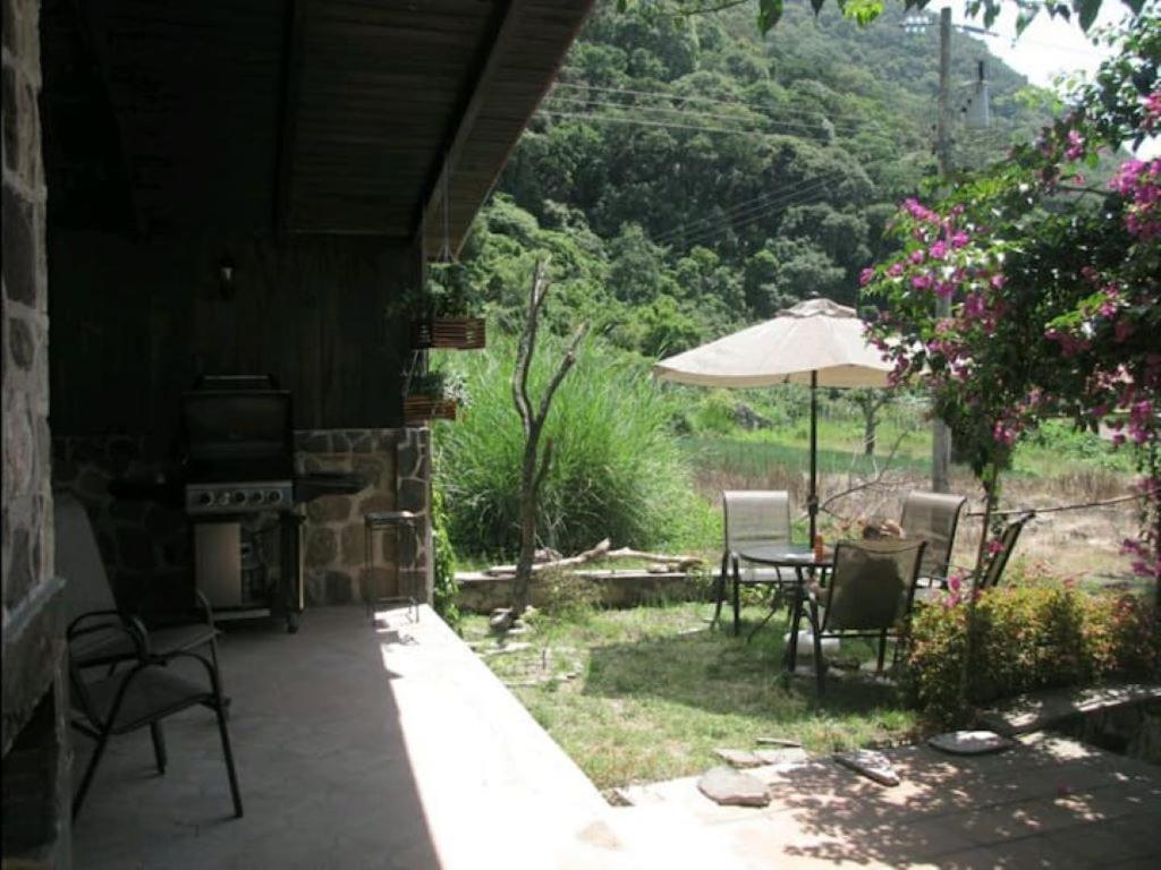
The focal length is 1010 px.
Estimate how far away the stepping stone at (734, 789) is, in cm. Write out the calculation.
Edges: (697, 784), (768, 788)
Actual span: about 27.6 cm
Apparent span = sqrt((768 - 697)^2 + (788 - 784)^2) = 71 px
Depth = focal length * actual span / apparent span = 1010 * 27.6 / 71 = 392.6 cm
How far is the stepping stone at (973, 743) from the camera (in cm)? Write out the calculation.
Edges: (927, 743), (1009, 743)
Actual span: about 35.3 cm
Apparent span = 1009 - 927 = 82 px
Depth = focal length * actual span / apparent span = 1010 * 35.3 / 82 = 434.8 cm
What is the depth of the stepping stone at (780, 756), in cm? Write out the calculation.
Edges: (758, 756), (810, 756)
Actual span: about 22.9 cm
Apparent span = 810 - 758 = 52 px
Depth = focal length * actual span / apparent span = 1010 * 22.9 / 52 = 444.8 cm
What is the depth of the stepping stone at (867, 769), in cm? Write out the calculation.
Edges: (835, 752), (900, 783)
Actual span: about 29.8 cm
Apparent span = sqrt((900 - 835)^2 + (783 - 752)^2) = 72 px
Depth = focal length * actual span / apparent span = 1010 * 29.8 / 72 = 418.0 cm
